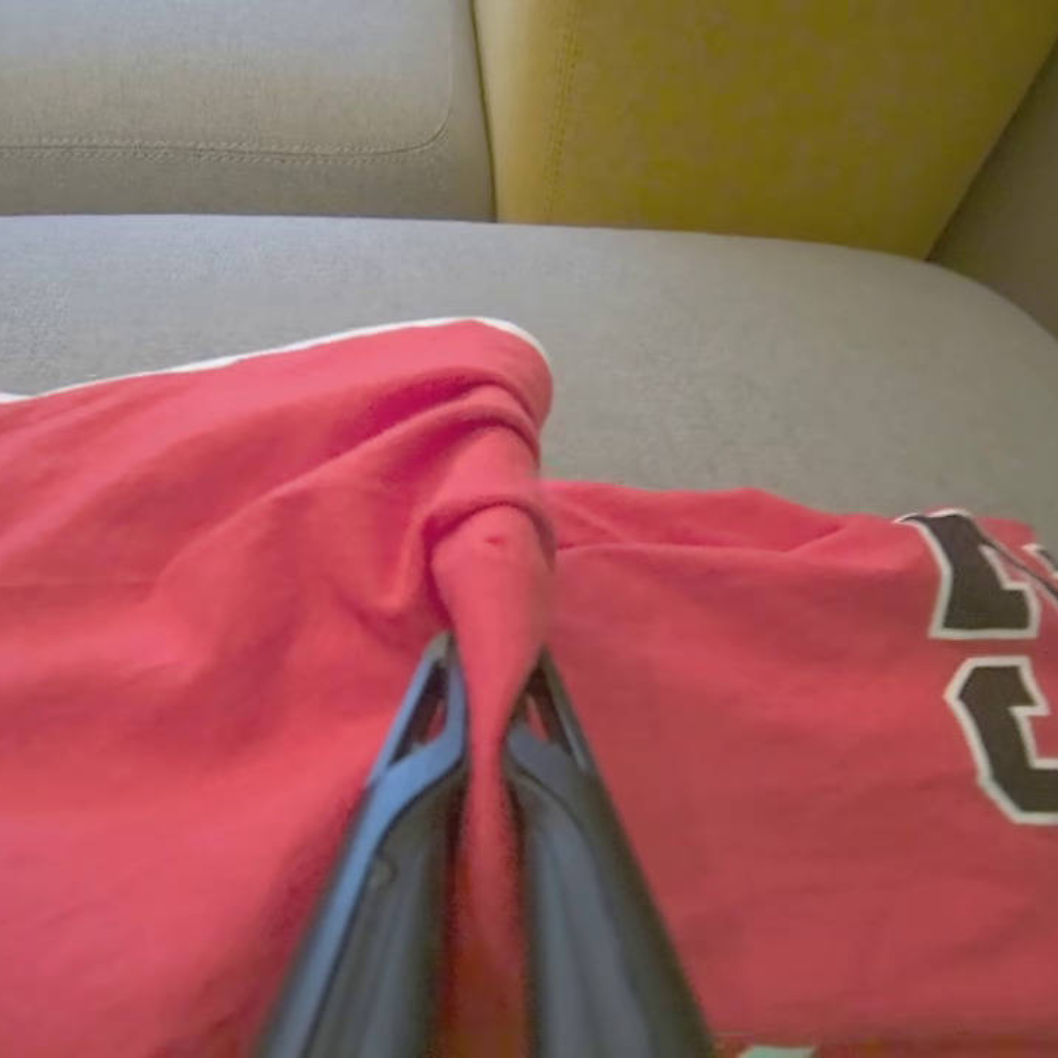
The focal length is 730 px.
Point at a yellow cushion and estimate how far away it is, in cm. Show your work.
Location: (788, 119)
Edges: (490, 127), (1002, 127)
Apparent span = 1002 - 490 = 512 px
Real span ≈ 32.8 cm
Depth = focal length * real span / apparent span = 730 * 32.8 / 512 = 46.8 cm
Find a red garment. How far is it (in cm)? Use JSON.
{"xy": [24, 695], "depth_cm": 12.5}
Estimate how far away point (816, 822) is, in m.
0.17
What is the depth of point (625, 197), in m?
0.47
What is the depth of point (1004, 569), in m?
0.20
